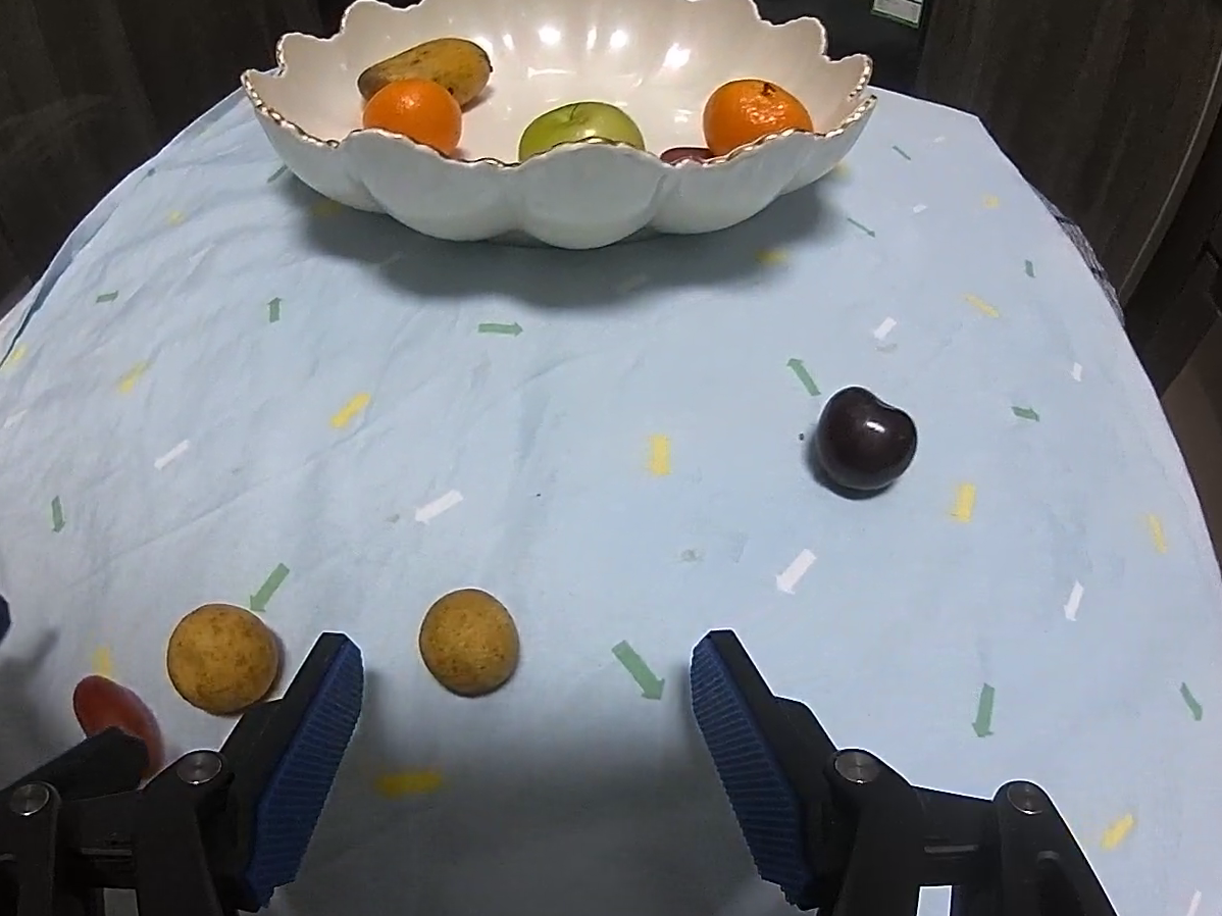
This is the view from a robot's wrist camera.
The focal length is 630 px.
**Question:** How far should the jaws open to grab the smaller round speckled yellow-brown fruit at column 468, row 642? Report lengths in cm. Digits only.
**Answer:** 2.3

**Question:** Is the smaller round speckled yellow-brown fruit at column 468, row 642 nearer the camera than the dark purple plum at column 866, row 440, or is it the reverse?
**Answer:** smaller round speckled yellow-brown fruit

